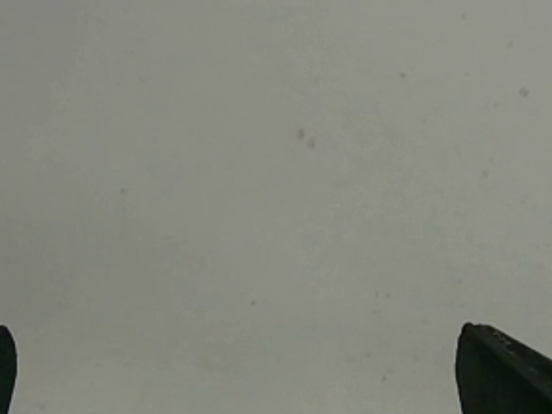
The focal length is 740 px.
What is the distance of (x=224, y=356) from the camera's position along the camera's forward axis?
19.05 inches

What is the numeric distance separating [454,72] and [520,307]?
194 millimetres

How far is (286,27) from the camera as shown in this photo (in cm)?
59.7

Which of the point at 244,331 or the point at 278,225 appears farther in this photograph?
the point at 278,225

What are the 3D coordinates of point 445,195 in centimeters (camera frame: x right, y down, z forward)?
(12.4, -0.8, 54.7)

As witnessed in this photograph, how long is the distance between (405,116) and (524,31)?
0.444 feet

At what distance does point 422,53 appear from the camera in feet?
1.962

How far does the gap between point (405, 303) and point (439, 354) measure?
0.136ft

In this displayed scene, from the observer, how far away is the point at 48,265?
0.498m

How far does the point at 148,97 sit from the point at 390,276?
8.78 inches

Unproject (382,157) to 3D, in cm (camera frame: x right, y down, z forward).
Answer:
(7.9, -3.6, 55.5)

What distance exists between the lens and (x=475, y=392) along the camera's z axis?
13.9 cm

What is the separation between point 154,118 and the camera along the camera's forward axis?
0.553 m

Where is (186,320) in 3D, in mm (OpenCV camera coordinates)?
(-60, 76, 491)

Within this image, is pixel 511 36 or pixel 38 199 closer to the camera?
pixel 38 199

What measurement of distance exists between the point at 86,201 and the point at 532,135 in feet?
1.113

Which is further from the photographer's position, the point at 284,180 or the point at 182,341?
the point at 284,180

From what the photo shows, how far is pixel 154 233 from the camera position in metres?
0.514

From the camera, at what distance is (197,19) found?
592mm

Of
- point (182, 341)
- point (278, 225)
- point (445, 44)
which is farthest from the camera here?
point (445, 44)

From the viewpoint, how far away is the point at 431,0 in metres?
0.621

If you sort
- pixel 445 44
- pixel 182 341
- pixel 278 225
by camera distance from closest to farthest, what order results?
pixel 182 341 → pixel 278 225 → pixel 445 44

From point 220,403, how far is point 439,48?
0.331 meters
